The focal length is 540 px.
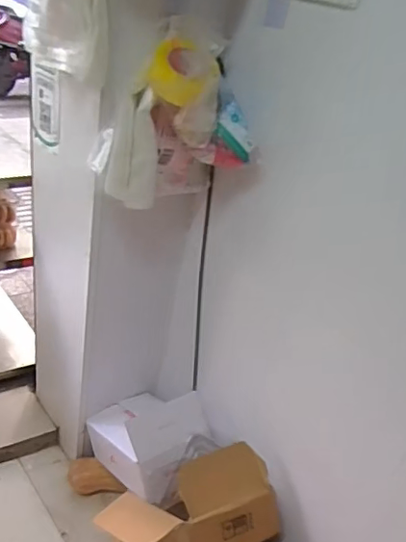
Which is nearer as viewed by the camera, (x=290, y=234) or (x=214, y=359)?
(x=290, y=234)

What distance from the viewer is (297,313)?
1340mm

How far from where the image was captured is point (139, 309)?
149.0cm

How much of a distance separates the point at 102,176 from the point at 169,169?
0.566 ft

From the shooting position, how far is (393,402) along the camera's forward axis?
4.071 feet

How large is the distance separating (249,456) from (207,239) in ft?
1.828

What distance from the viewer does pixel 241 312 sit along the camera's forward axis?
55.86 inches

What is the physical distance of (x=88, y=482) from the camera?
1.561 m

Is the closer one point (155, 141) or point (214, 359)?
point (155, 141)

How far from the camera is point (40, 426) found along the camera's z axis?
1.746 m

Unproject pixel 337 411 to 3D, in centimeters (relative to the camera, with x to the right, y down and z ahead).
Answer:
(32.1, 34.2, 131.2)

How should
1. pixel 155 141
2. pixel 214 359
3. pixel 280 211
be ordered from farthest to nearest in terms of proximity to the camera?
pixel 214 359, pixel 280 211, pixel 155 141

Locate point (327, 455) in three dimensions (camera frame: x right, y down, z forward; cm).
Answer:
(30.7, 45.7, 131.9)

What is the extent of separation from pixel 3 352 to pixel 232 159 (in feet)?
4.450

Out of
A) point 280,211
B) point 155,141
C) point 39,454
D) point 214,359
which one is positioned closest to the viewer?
point 155,141

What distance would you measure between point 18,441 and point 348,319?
3.676 feet

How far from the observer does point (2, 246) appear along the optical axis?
1774 millimetres

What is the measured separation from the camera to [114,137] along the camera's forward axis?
44.68 inches

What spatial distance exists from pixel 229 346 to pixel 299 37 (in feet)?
2.300

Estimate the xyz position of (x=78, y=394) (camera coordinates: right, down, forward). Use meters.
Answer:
(-0.356, 0.352, 1.481)

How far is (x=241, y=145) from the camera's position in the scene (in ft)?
3.912

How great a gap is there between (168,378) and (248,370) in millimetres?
315

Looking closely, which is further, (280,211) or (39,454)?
(39,454)
